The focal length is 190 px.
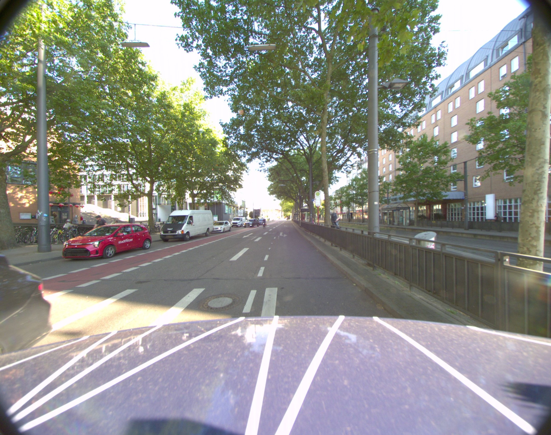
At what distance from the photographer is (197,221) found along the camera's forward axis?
652 inches

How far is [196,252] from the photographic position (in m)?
10.1

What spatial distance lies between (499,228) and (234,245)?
803 inches

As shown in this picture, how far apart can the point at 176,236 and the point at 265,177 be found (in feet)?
50.5

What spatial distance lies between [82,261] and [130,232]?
7.64ft

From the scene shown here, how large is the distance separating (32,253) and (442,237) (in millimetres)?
26152

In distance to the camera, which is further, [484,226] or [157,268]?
[484,226]

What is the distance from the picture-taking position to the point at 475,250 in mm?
9459

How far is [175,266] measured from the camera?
23.5 feet

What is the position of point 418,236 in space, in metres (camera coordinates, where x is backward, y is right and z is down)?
(-16.33, 12.01, 1.41)

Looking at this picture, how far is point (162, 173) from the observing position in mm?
18012

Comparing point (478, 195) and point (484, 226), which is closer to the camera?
point (484, 226)

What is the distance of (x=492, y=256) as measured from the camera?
812 cm

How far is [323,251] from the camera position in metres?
8.56

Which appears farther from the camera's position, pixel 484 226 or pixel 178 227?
pixel 484 226

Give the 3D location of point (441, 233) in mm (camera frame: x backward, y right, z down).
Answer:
(-16632, 14190, 1231)

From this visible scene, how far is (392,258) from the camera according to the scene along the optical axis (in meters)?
3.95

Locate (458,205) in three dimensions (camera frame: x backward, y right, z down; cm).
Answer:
(-3297, 3096, -248)

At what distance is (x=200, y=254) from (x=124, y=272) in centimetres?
313

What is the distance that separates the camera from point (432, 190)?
73.3 ft

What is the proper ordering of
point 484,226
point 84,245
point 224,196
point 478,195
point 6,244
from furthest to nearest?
point 224,196
point 478,195
point 484,226
point 6,244
point 84,245

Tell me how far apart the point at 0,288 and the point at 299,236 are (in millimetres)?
15451

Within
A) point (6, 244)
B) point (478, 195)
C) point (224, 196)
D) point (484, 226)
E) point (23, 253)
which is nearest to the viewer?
point (23, 253)
